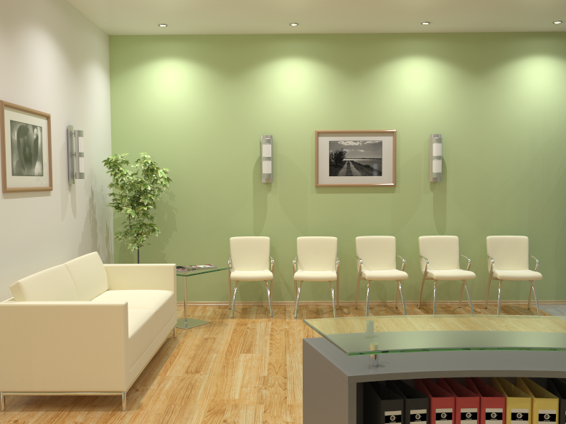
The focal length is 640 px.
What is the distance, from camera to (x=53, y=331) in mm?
4261

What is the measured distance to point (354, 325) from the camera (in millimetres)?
1867

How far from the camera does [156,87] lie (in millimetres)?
7828

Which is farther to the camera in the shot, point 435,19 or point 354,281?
point 354,281

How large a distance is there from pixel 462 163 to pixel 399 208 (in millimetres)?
939

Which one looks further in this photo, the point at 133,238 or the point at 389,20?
the point at 133,238

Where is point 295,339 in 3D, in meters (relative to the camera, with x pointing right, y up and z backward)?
(0.13, -1.26, -6.23)

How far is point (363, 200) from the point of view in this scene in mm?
7889

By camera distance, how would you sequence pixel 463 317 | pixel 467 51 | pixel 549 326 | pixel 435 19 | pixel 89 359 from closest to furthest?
pixel 549 326 < pixel 463 317 < pixel 89 359 < pixel 435 19 < pixel 467 51

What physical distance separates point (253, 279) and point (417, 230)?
7.18 feet

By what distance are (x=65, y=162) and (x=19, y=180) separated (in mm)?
1129

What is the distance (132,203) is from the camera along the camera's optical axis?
721 centimetres

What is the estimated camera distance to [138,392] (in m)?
4.68

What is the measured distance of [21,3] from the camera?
520 centimetres

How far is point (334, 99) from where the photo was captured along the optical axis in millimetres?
7832

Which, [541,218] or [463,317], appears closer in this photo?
[463,317]

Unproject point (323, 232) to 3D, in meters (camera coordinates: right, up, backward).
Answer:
(0.51, -0.25, -7.91)

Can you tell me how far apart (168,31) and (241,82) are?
3.45 ft

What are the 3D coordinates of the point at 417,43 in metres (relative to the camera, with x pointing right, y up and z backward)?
(1.63, 2.06, -7.80)

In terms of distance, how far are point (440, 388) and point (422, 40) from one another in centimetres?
669

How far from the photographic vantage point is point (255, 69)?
782 cm

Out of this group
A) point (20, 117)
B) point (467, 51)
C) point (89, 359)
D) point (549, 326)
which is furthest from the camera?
point (467, 51)

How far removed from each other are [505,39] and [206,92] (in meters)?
3.70
